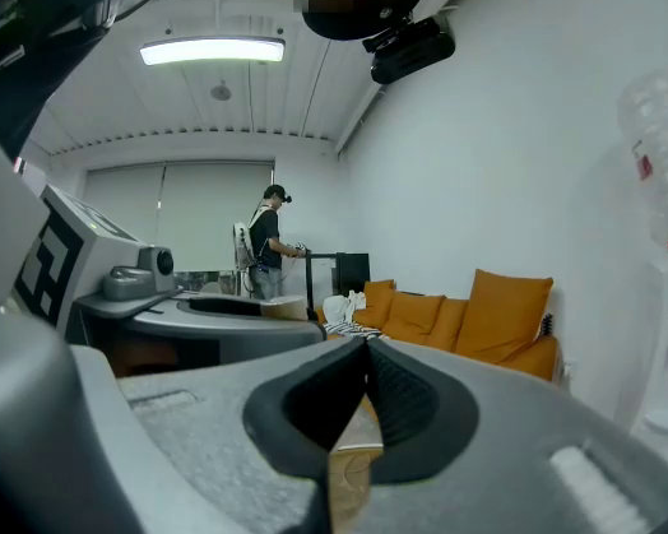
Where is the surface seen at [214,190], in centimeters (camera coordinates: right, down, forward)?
(-189.6, -114.8, 267.9)

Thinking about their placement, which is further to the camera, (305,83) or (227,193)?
(227,193)

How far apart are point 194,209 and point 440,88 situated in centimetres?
341.4

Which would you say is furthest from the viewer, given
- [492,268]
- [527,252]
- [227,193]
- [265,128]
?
[227,193]

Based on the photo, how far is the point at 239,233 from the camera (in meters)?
1.618

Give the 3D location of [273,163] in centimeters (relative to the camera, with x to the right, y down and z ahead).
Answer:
(-103.0, -166.5, 286.5)

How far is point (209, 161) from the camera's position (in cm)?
261.0

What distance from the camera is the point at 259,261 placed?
6.047 feet

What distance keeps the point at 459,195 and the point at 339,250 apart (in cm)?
208.2

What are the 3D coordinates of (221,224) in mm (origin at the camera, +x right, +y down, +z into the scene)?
(-1737, -609, 2736)

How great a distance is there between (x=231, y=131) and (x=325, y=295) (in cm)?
285.3

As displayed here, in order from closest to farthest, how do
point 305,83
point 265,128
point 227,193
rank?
point 305,83 → point 265,128 → point 227,193

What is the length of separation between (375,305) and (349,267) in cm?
65.6

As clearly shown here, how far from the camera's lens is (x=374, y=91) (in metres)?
1.568

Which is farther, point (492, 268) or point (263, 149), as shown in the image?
point (263, 149)

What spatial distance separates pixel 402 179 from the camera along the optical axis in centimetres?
156.1

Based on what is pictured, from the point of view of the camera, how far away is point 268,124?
2.370 m

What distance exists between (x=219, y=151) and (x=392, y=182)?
261.6cm

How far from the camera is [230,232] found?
2.778 m

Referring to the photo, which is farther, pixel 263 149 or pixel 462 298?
pixel 263 149

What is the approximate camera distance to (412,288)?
1.541 meters

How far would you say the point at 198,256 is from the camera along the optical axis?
2.655 m

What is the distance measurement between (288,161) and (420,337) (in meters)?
2.950
